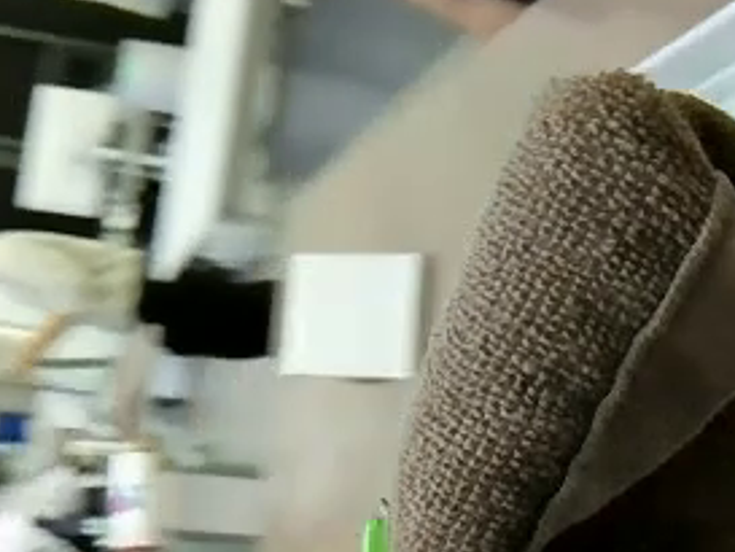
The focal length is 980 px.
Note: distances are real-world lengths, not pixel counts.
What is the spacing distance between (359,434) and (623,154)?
2.771 feet

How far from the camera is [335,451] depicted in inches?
39.13

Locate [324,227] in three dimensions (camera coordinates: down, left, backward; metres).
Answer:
(-0.056, 0.050, -1.144)

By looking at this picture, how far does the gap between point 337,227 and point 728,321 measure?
99.3 centimetres

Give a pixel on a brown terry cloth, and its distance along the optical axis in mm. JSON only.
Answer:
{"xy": [655, 394], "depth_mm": 110}

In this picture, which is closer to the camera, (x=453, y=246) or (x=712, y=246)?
(x=712, y=246)

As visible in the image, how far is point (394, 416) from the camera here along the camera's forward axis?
0.86 metres

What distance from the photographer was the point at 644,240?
10.5 cm

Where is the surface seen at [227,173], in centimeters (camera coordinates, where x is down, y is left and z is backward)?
(-21.2, 29.2, -203.3)

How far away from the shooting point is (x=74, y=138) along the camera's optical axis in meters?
5.40

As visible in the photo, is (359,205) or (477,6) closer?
(477,6)

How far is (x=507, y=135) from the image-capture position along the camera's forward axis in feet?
2.41

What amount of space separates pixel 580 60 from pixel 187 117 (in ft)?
5.85

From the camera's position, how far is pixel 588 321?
0.350 feet

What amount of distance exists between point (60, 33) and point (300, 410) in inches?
202.44

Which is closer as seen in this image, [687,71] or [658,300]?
[658,300]

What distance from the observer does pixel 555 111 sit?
0.11 metres

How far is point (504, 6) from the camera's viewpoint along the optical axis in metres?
0.83
